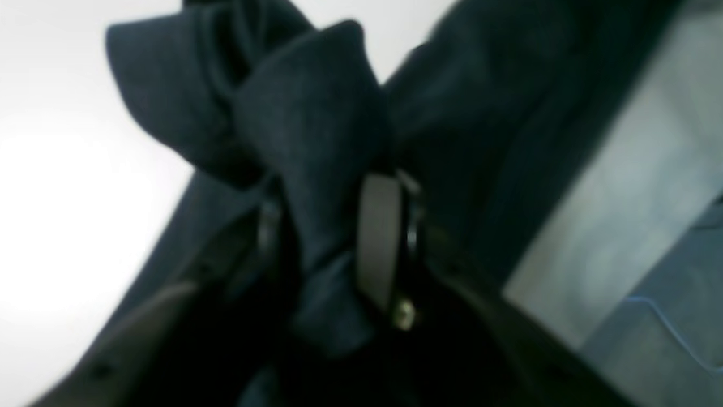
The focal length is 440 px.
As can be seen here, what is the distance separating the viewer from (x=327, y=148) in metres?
0.10

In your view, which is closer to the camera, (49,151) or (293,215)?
(293,215)

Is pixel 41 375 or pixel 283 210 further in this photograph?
pixel 41 375

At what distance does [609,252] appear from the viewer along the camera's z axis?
0.25 m

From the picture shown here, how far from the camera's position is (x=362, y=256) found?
3.81 inches

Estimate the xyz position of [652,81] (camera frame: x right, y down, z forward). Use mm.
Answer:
(168, -70, 270)

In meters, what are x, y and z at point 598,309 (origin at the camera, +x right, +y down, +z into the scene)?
(0.129, 0.058, 0.244)

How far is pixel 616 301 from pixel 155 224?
0.25 meters

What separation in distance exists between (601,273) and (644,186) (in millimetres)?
57

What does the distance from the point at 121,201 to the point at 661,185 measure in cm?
29.6

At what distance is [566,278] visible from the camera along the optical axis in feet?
0.80

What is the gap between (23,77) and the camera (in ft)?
0.71

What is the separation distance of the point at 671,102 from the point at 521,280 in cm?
14.3

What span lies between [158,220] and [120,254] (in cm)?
2.5

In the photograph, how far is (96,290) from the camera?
8.16 inches

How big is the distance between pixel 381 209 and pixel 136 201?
0.553ft

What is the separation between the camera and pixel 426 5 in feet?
0.85

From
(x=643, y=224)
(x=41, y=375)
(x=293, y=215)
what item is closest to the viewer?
(x=293, y=215)

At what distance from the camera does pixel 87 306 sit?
8.09 inches

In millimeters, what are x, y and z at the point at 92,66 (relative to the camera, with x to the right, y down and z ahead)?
(-138, -71, 223)

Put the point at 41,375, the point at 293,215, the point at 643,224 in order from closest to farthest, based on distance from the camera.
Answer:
the point at 293,215 < the point at 41,375 < the point at 643,224

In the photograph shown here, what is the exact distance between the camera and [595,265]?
247 mm

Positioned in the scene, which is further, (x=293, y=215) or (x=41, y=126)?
(x=41, y=126)
